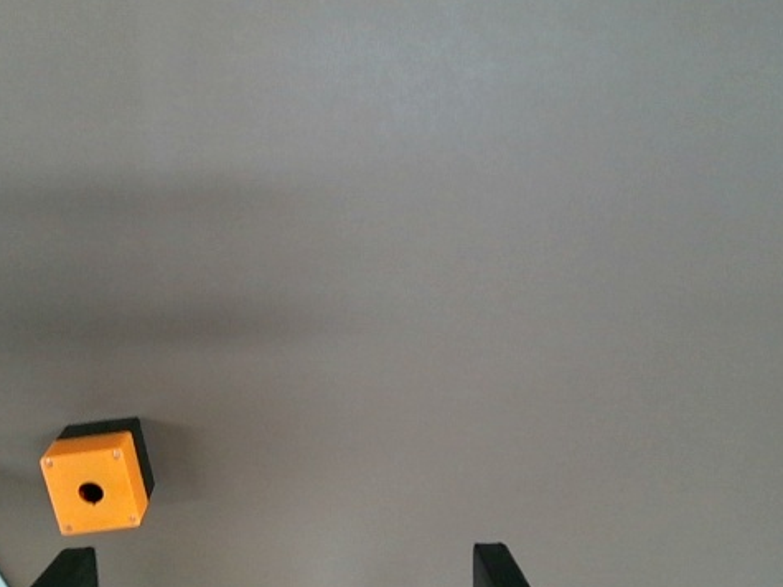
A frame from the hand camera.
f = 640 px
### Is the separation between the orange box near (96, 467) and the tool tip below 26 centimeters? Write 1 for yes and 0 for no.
0

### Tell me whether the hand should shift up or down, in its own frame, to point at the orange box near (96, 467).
down

